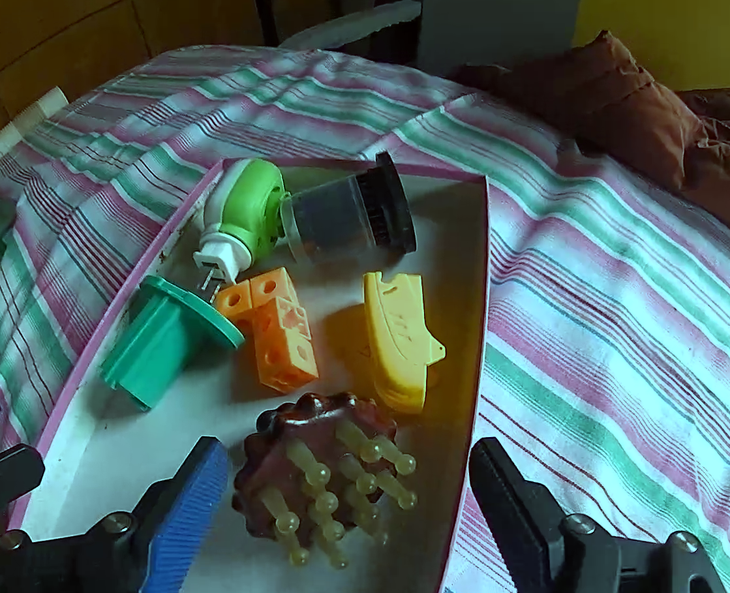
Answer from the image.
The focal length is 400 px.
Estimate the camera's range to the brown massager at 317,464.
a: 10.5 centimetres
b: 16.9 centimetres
a: 10.5 centimetres
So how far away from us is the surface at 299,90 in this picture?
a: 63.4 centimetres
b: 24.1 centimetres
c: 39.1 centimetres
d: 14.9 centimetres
c: 39.1 centimetres
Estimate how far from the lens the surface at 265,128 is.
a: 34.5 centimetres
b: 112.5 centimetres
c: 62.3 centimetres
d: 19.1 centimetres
a: 34.5 centimetres
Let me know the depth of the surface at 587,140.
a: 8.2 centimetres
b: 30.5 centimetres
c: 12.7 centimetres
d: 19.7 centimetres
b: 30.5 centimetres
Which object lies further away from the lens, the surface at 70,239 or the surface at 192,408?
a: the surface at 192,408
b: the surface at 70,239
b: the surface at 70,239
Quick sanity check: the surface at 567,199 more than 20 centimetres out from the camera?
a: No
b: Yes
b: Yes
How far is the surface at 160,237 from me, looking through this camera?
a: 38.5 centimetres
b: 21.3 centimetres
b: 21.3 centimetres
